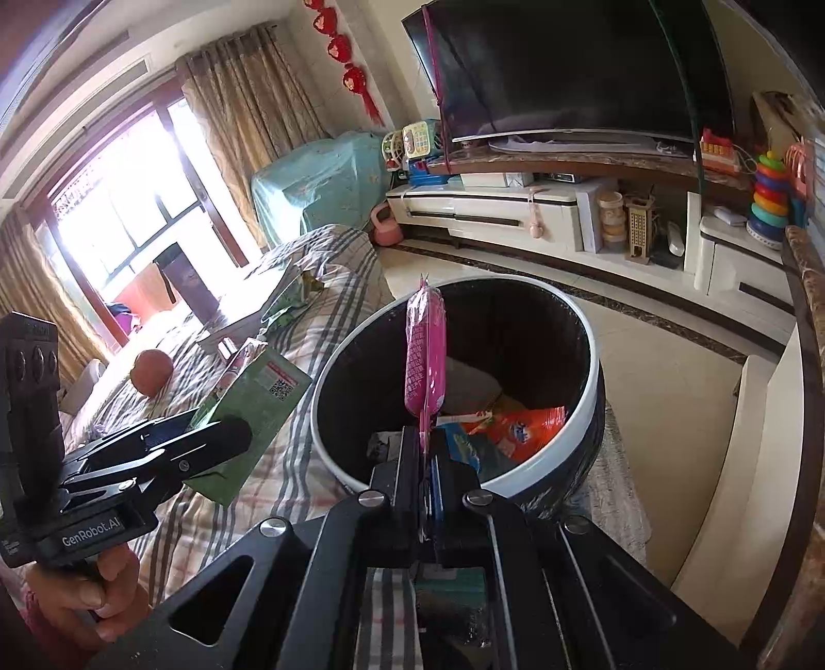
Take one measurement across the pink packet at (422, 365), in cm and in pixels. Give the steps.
Physical size ≈ 1.4 cm
Edges: (406, 365), (445, 366)
Size in pixels = √((445 − 406)² + (366 − 365)²) = 39 px
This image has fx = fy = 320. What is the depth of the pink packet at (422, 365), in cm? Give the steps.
Depth = focal length × physical size ÷ size in pixels = 320 × 1.4 ÷ 39 = 11.5 cm
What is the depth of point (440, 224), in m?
1.478
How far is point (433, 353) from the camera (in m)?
0.112
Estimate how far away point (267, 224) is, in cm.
206.2
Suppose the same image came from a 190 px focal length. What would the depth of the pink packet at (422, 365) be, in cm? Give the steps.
Depth = focal length × physical size ÷ size in pixels = 190 × 1.4 ÷ 39 = 6.8 cm
